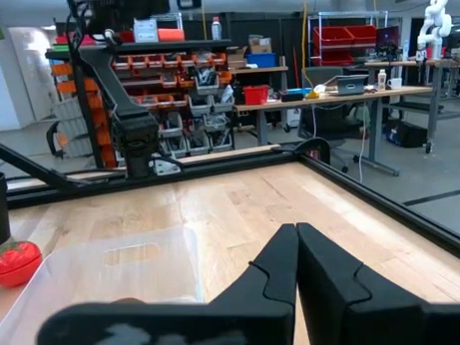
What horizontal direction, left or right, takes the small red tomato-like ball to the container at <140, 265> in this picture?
Right
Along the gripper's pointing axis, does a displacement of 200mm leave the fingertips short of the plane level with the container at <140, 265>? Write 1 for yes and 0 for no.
1
